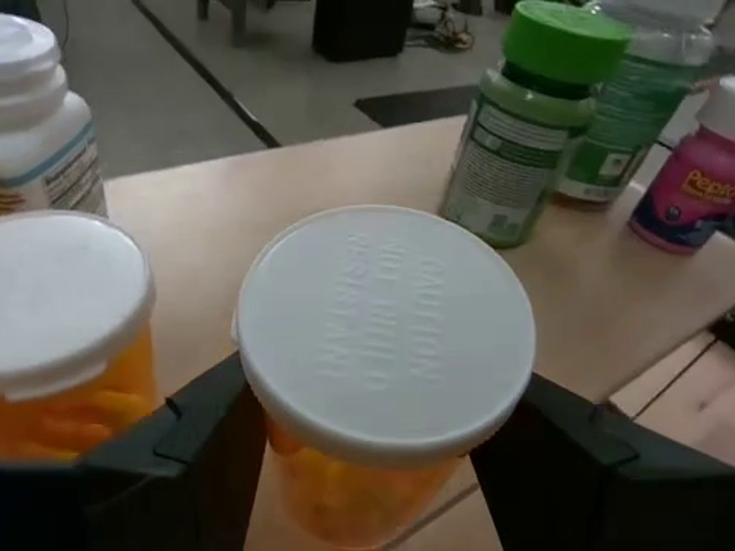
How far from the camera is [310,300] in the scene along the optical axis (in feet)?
0.261

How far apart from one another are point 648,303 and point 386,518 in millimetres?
184

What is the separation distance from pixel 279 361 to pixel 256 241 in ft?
0.500

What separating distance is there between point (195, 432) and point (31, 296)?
0.172ft

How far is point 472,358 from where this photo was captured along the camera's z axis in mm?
77

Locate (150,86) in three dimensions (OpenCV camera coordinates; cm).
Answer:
(-107.0, -93.3, 236.2)

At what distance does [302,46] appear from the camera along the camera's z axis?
3069mm

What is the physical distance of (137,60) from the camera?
2.548 meters

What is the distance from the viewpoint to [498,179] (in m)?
0.218

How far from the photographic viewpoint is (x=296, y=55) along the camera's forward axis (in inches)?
116.02

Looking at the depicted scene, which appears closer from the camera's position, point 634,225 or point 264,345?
point 264,345

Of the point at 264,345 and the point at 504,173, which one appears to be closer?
the point at 264,345

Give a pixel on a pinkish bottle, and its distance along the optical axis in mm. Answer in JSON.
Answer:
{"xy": [714, 161], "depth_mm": 239}

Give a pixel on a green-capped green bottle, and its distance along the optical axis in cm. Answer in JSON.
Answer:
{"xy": [522, 121], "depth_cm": 20.1}

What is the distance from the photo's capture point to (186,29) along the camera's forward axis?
117.78 inches

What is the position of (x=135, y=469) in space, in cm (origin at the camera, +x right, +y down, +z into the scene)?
(-2.6, 2.2, 5.3)

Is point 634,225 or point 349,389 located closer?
point 349,389

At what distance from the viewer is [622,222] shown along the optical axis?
28.0cm

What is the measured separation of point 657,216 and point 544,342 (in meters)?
0.113
